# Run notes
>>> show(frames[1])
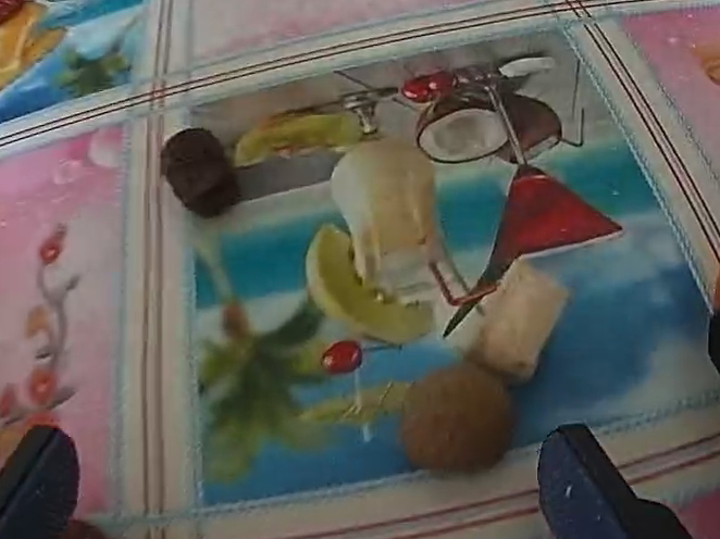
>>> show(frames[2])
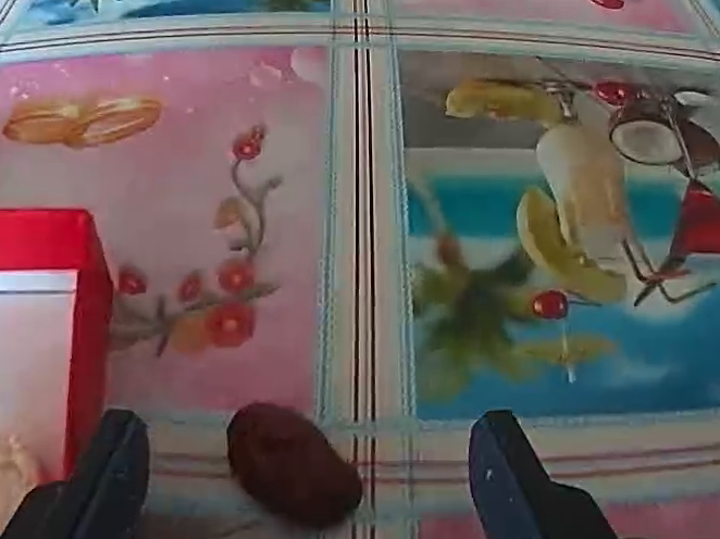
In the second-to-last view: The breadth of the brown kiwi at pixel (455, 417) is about 0.9 inches.
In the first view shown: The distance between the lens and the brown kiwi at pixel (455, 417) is 4.7 inches.
